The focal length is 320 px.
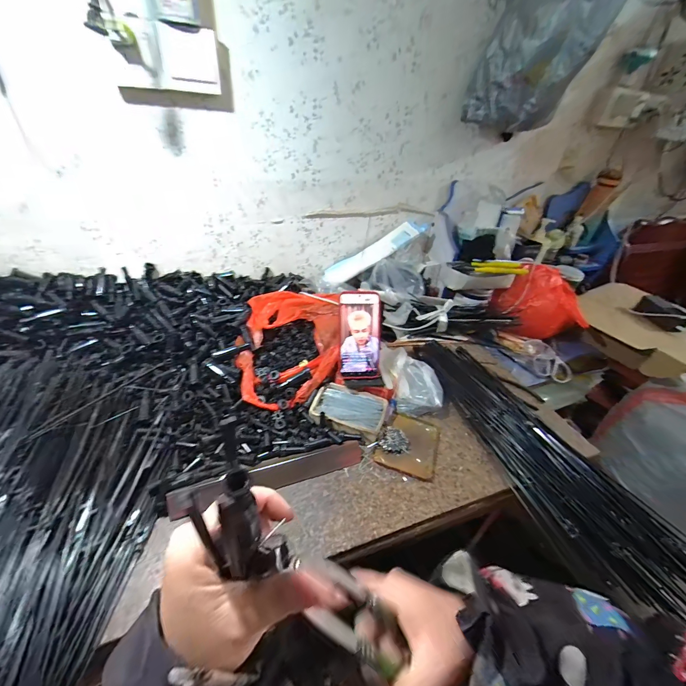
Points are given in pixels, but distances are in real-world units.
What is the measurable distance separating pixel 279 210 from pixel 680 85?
4.287ft

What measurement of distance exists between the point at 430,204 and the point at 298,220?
1.331 ft

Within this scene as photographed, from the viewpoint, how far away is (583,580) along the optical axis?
440mm

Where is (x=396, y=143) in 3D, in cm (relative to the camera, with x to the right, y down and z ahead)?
(13.5, -50.5, 80.0)

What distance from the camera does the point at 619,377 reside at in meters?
1.104

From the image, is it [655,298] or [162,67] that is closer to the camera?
[162,67]

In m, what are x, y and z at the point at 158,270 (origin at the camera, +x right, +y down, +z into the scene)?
(-0.449, -0.177, 0.770)

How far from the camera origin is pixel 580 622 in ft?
0.874

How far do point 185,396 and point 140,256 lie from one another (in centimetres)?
39.0

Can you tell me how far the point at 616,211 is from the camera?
1.353m

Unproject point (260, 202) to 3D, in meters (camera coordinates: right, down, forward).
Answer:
(-0.201, -0.341, 0.768)

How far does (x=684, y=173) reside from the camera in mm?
1299

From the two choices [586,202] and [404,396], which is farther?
[586,202]

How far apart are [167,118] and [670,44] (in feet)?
4.573

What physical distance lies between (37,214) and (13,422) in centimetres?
44.7

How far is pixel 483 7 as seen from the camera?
2.372ft

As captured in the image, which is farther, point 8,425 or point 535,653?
point 8,425

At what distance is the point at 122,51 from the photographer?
52.1cm

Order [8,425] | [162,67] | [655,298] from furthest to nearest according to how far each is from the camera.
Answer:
[655,298] → [162,67] → [8,425]

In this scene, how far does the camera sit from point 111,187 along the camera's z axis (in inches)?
25.13

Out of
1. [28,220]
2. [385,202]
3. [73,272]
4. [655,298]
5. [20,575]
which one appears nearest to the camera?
[20,575]

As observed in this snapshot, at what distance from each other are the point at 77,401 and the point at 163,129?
0.527 metres

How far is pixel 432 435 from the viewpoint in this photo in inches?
23.27
